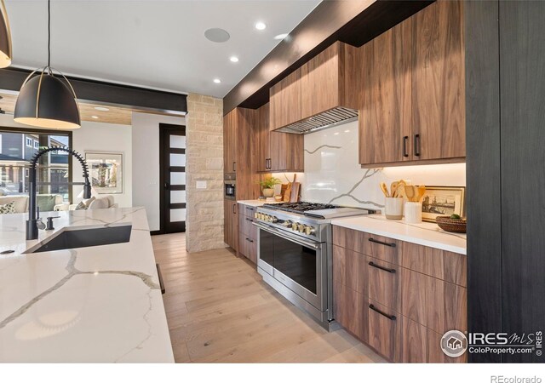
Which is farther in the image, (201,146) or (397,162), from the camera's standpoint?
(201,146)

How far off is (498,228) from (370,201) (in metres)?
1.32

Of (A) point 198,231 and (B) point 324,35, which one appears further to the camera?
(A) point 198,231

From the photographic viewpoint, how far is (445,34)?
1492 mm

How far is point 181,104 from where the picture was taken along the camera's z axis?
158 inches

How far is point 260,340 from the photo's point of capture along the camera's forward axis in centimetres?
182

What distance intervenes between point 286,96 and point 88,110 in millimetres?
4535

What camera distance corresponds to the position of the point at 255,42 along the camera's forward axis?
2609 mm

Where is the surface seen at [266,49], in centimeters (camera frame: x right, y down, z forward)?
(-6, -162, 274)

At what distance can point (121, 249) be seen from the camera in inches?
43.4

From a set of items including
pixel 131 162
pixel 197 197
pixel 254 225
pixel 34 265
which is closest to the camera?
pixel 34 265

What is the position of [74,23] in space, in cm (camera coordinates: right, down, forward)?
(-185, -157, 225)

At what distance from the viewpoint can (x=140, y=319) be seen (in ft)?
1.79

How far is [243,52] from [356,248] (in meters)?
2.49

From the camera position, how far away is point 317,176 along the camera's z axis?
9.71ft

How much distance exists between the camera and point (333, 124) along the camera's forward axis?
2.64 m

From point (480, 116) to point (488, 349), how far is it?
98 cm

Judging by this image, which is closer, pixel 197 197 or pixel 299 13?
pixel 299 13

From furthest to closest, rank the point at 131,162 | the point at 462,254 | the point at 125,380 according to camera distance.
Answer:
the point at 131,162 > the point at 462,254 > the point at 125,380

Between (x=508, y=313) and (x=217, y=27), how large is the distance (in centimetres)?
291

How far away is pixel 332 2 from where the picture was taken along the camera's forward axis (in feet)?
6.26

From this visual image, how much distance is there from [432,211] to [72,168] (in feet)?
23.6

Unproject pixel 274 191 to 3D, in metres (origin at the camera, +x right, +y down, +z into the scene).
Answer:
(0.03, 0.01, 3.61)
